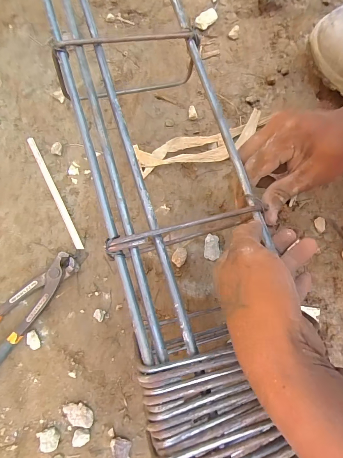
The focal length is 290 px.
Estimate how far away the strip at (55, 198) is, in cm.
38.7
